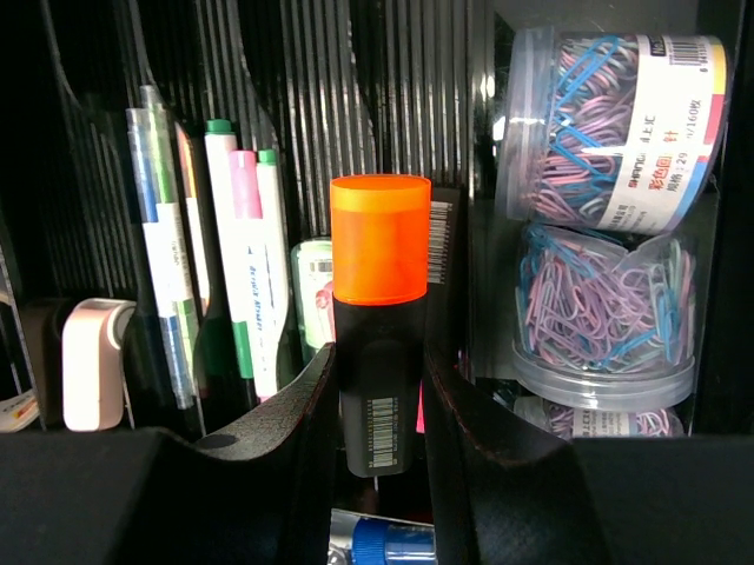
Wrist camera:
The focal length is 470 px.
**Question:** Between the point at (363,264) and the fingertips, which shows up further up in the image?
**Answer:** the point at (363,264)

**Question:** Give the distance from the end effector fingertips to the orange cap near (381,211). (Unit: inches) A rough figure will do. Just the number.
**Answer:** 2

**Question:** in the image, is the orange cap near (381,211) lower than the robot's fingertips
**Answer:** no

